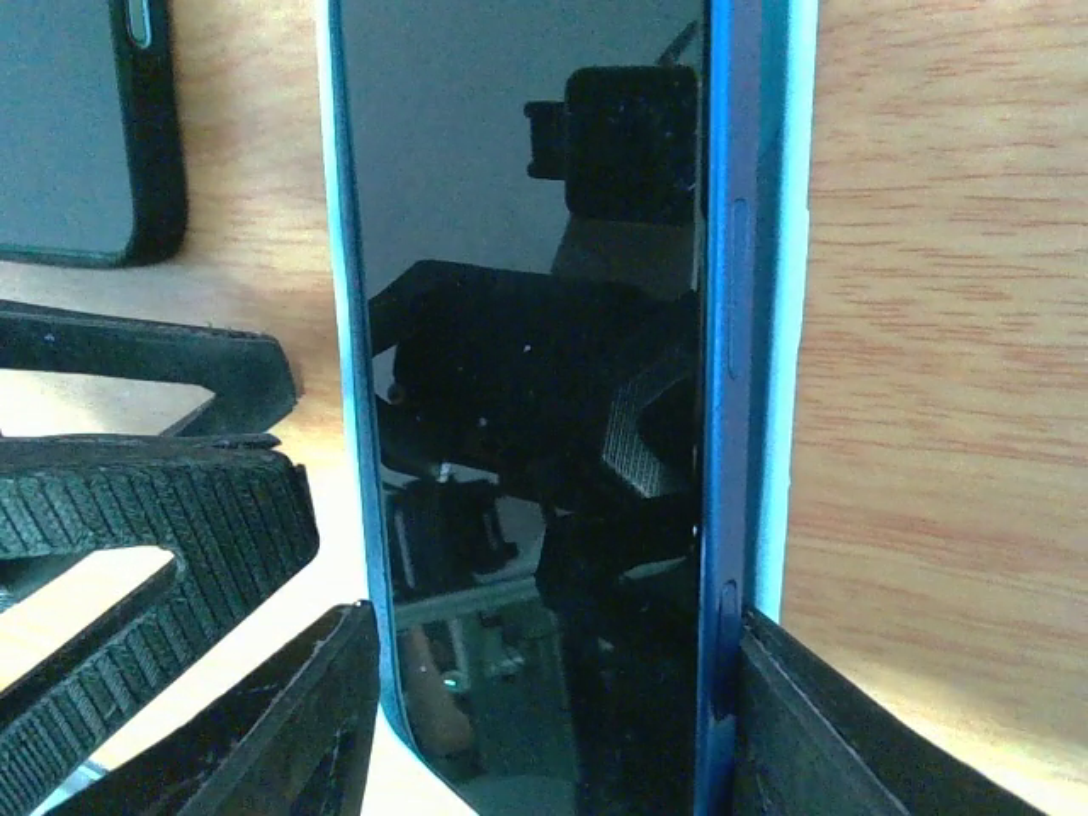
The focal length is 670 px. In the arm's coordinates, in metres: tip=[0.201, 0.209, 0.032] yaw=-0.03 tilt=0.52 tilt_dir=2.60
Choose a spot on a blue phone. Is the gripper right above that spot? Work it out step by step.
Blue phone: at (546, 203)
Going straight down, the gripper lands at: (564, 617)
Offset right in the picture ~ -0.004 m
Offset up in the picture ~ 0.061 m
Picture right, in the arm's axes = (cos(yaw), sin(yaw)) = (cos(-0.03), sin(-0.03)) = (1.000, -0.030)
Picture up, in the arm's axes = (-sin(yaw), cos(yaw)) = (0.030, 1.000)
Move = offset right * picture right + offset up * picture up = -0.004 * (1.000, -0.030) + 0.061 * (0.030, 1.000) = (-0.002, 0.061) m
New position = tip + move = (0.201, 0.209) + (-0.002, 0.061) = (0.199, 0.270) m
Length of the move = sqrt((-0.002)**2 + 0.061**2) = 0.061 m
Lined up (within 0.02 m)? 0.061 >= 0.02, so no
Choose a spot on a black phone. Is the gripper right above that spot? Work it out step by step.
Black phone: at (92, 170)
Going straight down, the gripper lands at: (564, 617)
Offset right in the picture ~ -0.112 m
Offset up in the picture ~ 0.073 m
Picture right, in the arm's axes = (cos(yaw), sin(yaw)) = (cos(-0.03), sin(-0.03)) = (1.000, -0.030)
Picture up, in the arm's axes = (-sin(yaw), cos(yaw)) = (0.030, 1.000)
Move = offset right * picture right + offset up * picture up = -0.112 * (1.000, -0.030) + 0.073 * (0.030, 1.000) = (-0.110, 0.076) m
New position = tip + move = (0.201, 0.209) + (-0.110, 0.076) = (0.091, 0.285) m
Length of the move = sqrt((-0.110)**2 + 0.076**2) = 0.134 m
Lined up (within 0.02 m)? 0.134 >= 0.02, so no
